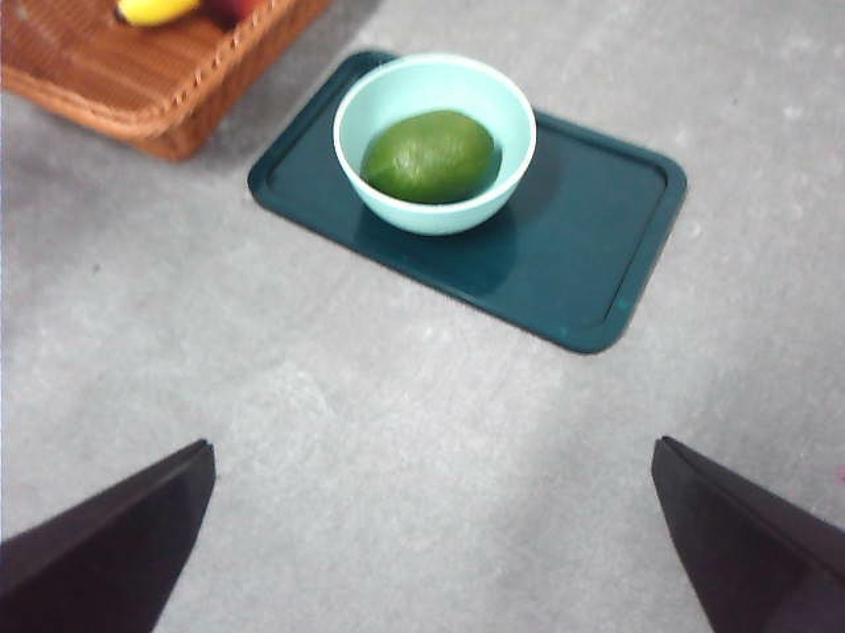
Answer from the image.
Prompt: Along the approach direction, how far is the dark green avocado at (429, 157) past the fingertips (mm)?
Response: ~257 millimetres

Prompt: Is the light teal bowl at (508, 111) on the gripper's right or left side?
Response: Right

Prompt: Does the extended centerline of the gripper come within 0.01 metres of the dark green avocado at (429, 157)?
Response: No

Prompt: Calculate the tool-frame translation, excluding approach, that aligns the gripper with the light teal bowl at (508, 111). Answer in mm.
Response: Right by 47 millimetres, then up by 56 millimetres

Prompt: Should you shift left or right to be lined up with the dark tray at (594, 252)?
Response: Right

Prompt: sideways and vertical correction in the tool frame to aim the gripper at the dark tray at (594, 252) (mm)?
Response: Right by 103 millimetres, then down by 29 millimetres

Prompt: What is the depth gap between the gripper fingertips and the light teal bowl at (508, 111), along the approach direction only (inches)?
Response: ~11.4 inches

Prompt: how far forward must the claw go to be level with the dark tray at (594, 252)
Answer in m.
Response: ~0.267 metres

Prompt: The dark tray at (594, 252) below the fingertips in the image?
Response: No

